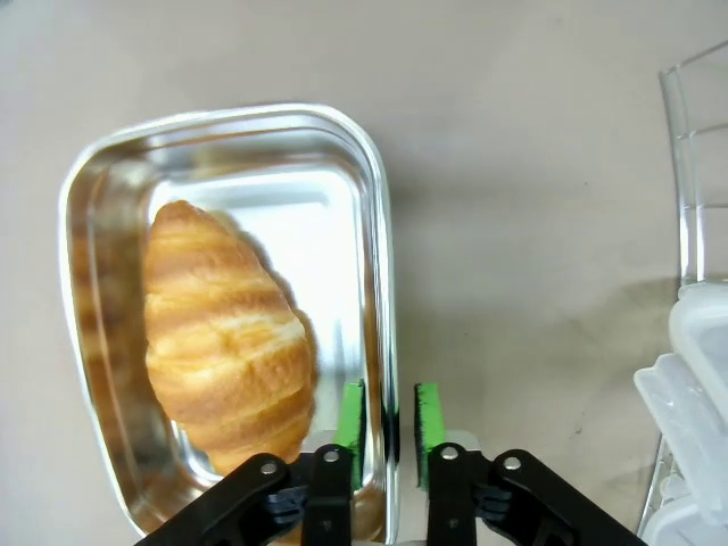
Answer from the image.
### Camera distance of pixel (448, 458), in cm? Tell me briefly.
From where the picture was taken, pixel (448, 458) is about 9.7 cm away.

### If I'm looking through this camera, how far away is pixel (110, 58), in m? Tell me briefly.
From the viewpoint of this photo, pixel (110, 58) is 0.181 m away.

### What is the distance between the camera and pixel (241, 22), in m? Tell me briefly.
The distance between the lens and pixel (241, 22) is 0.166 m.

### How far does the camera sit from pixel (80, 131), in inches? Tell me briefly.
In camera coordinates, pixel (80, 131) has a depth of 7.5 in.

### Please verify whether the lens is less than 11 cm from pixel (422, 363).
no

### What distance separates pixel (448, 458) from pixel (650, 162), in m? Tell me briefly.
Pixel (448, 458) and pixel (650, 162) are 0.151 m apart.

